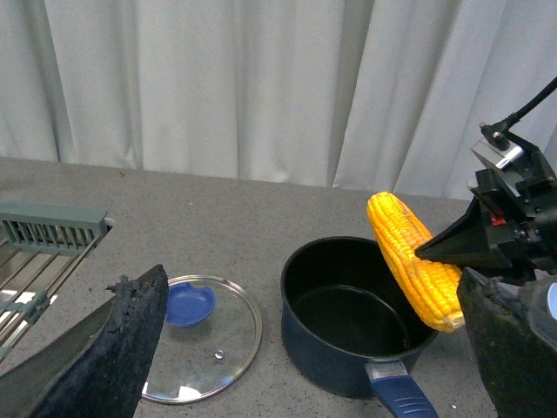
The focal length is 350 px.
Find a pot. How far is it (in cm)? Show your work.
Pixel: (354, 333)
Opposite edges: (358, 237), (359, 397)
Size in the image = sqrt((359 - 358)^2 + (397 - 237)^2) = 160 px
Actual size ≈ 17.6 cm
Distance = focal length * actual size / size in the image = 350 * 17.6 / 160 = 38.5 cm
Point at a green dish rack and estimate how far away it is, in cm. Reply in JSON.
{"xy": [47, 237], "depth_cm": 61.7}
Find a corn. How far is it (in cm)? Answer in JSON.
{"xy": [428, 282], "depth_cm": 27.8}
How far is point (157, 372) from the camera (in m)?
0.364
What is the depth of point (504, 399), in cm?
8.1
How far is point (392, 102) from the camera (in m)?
0.618
